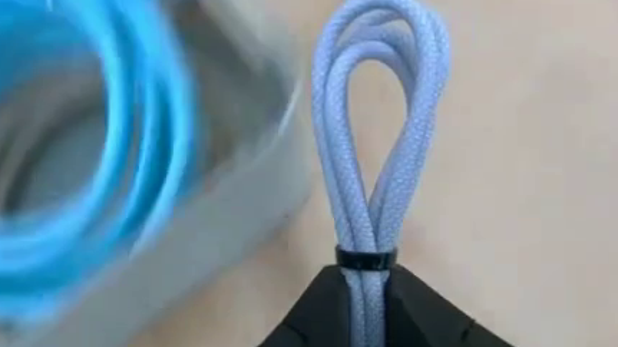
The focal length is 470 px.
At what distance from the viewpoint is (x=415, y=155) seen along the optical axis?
9.7 centimetres

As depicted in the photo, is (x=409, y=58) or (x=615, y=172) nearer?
(x=409, y=58)

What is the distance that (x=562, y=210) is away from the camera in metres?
0.186

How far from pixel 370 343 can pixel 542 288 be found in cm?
12.3

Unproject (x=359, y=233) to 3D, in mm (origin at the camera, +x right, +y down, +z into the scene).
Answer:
(10, 12, 93)

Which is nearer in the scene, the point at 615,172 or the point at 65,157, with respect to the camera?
the point at 615,172

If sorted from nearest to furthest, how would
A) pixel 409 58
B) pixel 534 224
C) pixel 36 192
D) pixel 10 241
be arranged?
pixel 409 58 → pixel 10 241 → pixel 534 224 → pixel 36 192

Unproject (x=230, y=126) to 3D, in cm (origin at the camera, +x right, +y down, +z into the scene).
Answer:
(-3.8, -2.2, 22.4)

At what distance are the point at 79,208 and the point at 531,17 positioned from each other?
206mm

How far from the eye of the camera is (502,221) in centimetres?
18.9

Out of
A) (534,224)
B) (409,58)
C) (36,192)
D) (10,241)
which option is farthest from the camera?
(36,192)

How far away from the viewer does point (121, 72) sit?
6.02 inches

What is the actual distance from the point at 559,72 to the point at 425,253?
101mm

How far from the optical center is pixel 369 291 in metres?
0.088

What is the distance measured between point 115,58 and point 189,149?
0.039m

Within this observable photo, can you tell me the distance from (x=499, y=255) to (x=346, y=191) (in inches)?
4.64

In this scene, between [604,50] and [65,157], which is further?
[65,157]

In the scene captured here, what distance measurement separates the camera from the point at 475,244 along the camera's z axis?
18.8 centimetres

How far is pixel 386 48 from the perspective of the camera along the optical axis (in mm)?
99

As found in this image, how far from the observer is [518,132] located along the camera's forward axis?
0.655ft

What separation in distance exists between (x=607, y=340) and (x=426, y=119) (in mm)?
136

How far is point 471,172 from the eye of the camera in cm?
19.7

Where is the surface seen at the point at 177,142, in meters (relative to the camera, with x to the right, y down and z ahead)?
(-0.042, -0.010, 0.148)
